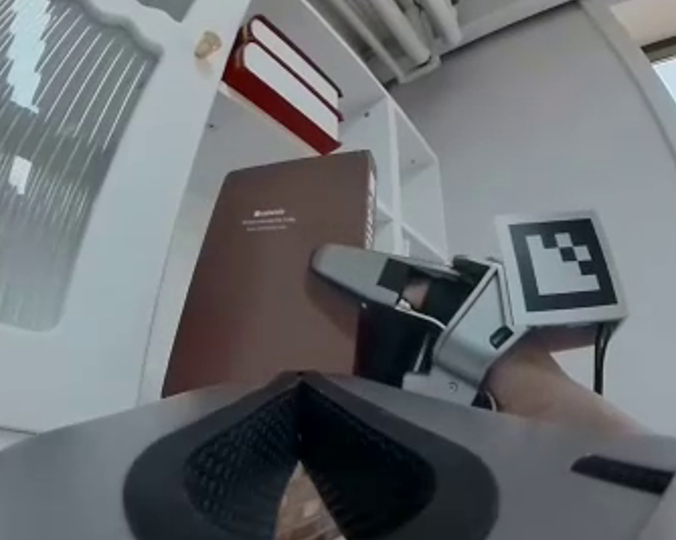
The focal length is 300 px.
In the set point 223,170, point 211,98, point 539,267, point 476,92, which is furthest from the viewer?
point 476,92

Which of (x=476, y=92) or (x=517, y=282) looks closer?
(x=517, y=282)

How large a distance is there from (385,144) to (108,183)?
0.552 metres

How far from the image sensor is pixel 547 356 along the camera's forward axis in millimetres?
156

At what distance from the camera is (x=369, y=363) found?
199 mm

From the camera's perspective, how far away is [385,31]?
103.6 cm

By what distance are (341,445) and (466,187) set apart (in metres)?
1.214

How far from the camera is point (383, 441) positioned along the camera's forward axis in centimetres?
7.6

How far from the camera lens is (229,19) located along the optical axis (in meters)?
0.254

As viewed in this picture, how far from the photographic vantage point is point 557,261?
0.148 metres

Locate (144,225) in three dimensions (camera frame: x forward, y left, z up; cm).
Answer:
(18.4, 13.3, 2.8)

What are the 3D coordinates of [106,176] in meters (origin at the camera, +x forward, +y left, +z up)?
(0.163, 0.155, 0.059)

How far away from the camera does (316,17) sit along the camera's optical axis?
0.440 meters

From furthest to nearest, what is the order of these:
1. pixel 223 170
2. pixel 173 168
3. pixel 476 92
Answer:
1. pixel 476 92
2. pixel 223 170
3. pixel 173 168

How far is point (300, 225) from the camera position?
222 millimetres

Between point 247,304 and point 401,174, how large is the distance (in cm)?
78.4

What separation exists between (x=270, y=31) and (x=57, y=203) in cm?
30.7

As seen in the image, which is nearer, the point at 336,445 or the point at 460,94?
the point at 336,445

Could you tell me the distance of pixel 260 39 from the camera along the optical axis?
273 millimetres

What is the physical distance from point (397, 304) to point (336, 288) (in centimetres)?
4.3

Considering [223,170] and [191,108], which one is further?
[223,170]

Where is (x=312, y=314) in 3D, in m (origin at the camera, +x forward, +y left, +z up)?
(0.200, 0.016, -0.029)

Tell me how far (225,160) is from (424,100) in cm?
130.2
